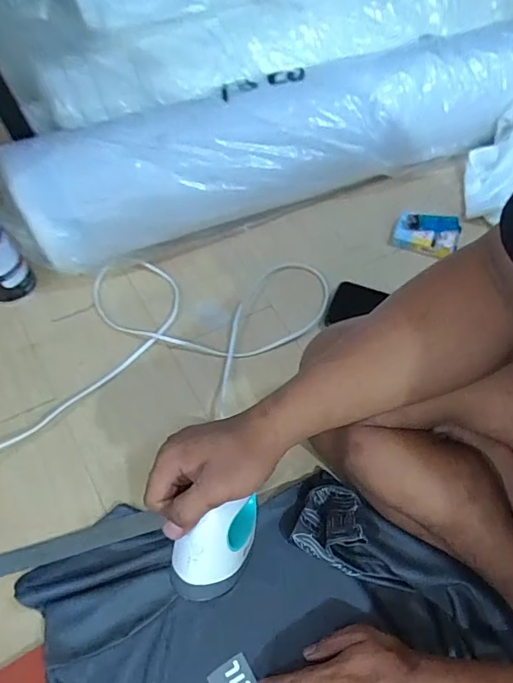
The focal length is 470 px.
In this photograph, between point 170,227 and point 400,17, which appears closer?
point 170,227

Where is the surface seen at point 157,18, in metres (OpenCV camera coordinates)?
(-0.110, -0.386, 0.776)

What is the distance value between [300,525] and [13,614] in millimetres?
313

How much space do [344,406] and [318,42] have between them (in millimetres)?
665

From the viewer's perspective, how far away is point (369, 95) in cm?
74.3

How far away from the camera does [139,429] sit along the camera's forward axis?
588 millimetres

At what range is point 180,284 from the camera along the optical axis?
0.750m

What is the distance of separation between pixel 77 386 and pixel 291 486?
0.314m

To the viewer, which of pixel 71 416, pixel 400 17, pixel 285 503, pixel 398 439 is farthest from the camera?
pixel 400 17

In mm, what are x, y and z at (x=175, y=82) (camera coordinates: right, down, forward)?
(-92, -318, 776)

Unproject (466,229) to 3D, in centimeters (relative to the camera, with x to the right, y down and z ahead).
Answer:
(33.6, -16.1, 76.1)

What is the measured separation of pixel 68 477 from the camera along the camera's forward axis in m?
0.551

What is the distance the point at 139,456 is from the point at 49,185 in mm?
330

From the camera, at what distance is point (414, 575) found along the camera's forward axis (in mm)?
399

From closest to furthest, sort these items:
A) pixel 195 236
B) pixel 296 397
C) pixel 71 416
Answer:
pixel 296 397, pixel 71 416, pixel 195 236

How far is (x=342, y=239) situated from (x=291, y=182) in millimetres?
106

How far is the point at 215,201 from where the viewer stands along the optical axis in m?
0.724

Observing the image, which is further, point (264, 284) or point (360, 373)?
point (264, 284)

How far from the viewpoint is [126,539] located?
50.3 centimetres

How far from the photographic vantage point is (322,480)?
51.0 cm

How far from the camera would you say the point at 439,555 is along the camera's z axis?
41.3cm

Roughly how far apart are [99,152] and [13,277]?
0.193 m
